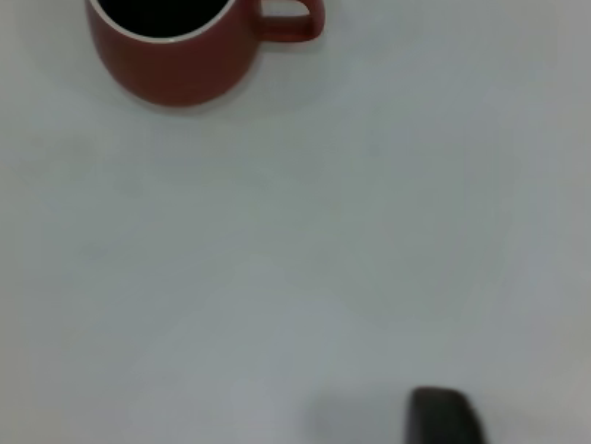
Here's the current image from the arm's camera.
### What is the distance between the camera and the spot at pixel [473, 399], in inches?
18.9 inches.

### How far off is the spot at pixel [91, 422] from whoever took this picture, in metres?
0.467 metres.

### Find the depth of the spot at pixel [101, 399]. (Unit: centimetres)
47.0 centimetres.

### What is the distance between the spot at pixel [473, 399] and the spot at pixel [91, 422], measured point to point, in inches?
8.0 inches.

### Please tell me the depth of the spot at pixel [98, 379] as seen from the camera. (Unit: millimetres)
473 millimetres.

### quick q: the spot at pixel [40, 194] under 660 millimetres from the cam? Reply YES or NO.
YES.

